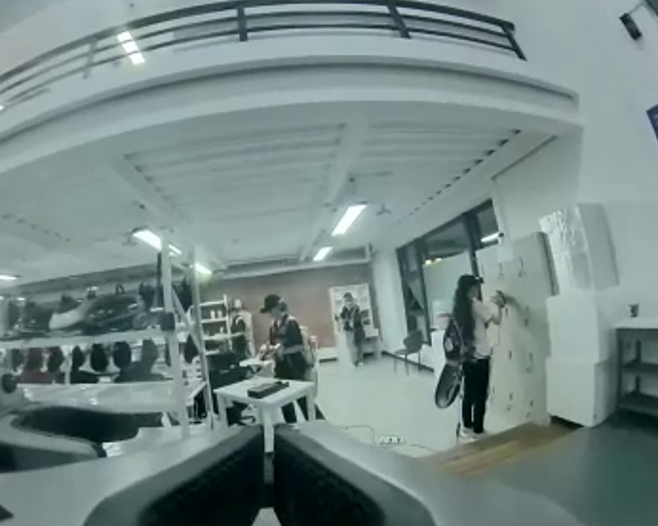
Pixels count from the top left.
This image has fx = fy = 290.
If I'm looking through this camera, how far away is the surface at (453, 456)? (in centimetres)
roughly 204.8 cm
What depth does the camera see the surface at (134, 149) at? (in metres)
roughly 1.615 m
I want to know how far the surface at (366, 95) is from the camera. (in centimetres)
roughly 171.9 cm
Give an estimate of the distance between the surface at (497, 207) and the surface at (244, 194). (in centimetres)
roughly 309.1 cm
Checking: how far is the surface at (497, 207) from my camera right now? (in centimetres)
roughly 338.7 cm
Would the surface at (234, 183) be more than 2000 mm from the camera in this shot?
yes
